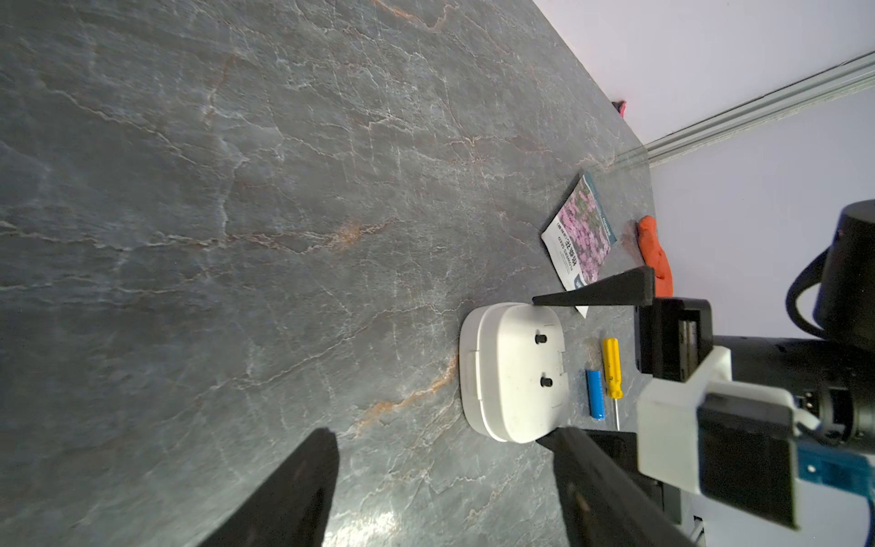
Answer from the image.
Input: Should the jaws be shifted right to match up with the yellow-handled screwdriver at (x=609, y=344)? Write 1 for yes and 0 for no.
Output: 1
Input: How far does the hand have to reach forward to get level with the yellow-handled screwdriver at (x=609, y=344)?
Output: 23.7 cm
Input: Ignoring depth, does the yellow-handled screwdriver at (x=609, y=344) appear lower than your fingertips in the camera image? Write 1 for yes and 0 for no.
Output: 0
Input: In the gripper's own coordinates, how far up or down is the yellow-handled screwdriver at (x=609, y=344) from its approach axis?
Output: down: 16.1 cm
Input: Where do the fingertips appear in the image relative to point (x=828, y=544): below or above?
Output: above
